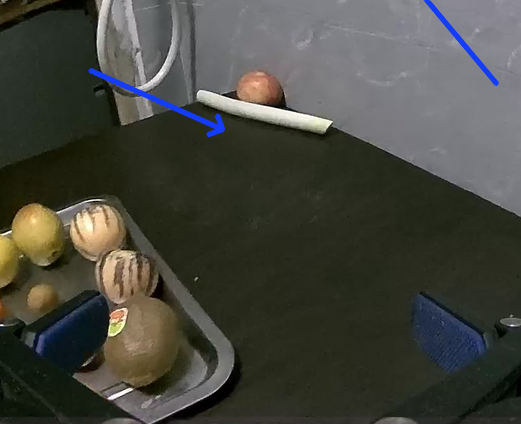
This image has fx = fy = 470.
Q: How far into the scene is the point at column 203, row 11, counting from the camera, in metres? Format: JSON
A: {"result_m": 0.809}
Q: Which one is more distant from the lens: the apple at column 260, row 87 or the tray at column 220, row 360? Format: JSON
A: {"result": "apple"}
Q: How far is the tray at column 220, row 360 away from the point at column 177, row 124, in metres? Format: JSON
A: {"result_m": 0.443}
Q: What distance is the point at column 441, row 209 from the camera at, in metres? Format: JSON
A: {"result_m": 0.453}
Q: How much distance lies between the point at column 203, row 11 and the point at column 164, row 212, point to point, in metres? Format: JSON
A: {"result_m": 0.487}
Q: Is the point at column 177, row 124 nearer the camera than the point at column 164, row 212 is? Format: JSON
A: {"result": false}
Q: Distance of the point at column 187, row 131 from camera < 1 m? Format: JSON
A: {"result": true}
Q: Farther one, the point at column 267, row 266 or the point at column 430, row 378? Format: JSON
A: {"result": "point at column 267, row 266"}
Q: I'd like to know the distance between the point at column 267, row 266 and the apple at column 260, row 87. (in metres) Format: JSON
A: {"result_m": 0.348}
